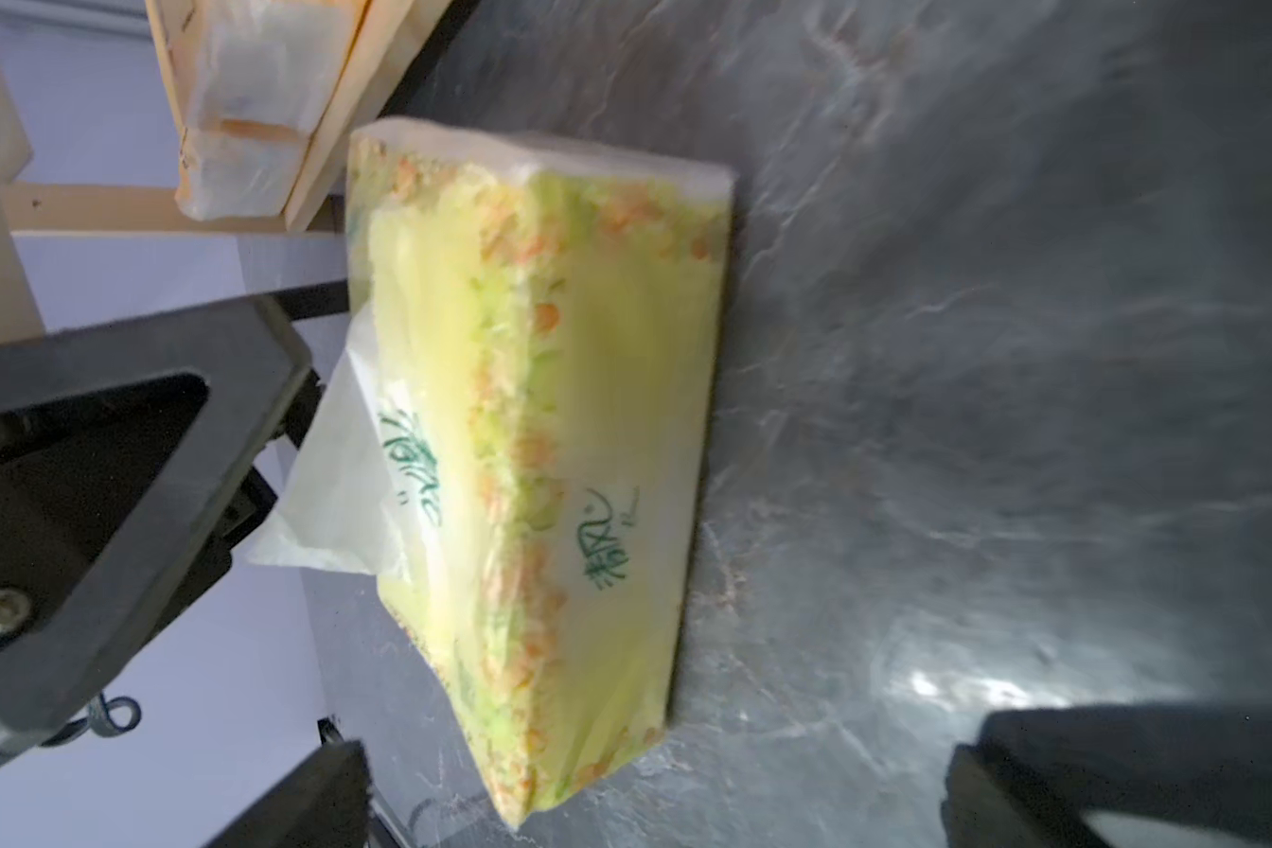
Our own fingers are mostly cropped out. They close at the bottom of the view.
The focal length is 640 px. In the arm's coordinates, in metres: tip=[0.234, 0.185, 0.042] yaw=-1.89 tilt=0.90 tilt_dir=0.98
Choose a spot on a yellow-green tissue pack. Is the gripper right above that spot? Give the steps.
Yellow-green tissue pack: pixel (499, 460)
Where the gripper would land: (825, 696)
Offset right in the image ~ -0.035 m
Offset up in the image ~ 0.042 m
Image right, in the arm's axes = (cos(yaw), sin(yaw)) = (cos(-1.89), sin(-1.89)) = (-0.314, -0.949)
Image up, in the arm's axes = (-sin(yaw), cos(yaw)) = (0.949, -0.314)
Move = offset right * image right + offset up * image up = -0.035 * (-0.314, -0.949) + 0.042 * (0.949, -0.314) = (0.051, 0.020) m
Goal = tip + move = (0.234, 0.185) + (0.051, 0.020) = (0.285, 0.205) m
Distance to move = sqrt(0.051**2 + 0.020**2) = 0.055 m
Lined up (within 0.02 m)? 0.055 >= 0.02, so no
